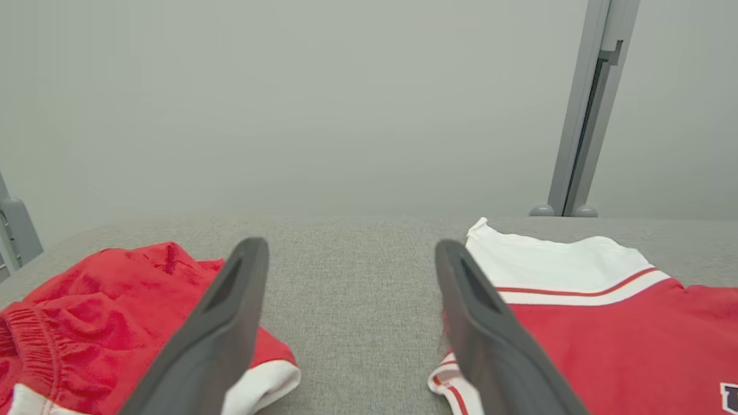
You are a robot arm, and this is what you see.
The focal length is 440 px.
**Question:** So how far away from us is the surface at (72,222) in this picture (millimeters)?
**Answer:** Roughly 814 mm

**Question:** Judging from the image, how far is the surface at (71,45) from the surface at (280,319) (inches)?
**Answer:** Roughly 25.0 in

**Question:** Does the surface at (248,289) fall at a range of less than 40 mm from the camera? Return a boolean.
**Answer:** False

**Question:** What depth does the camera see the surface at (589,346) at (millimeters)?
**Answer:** Roughly 260 mm

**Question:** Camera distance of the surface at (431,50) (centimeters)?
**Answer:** Roughly 64.0 cm

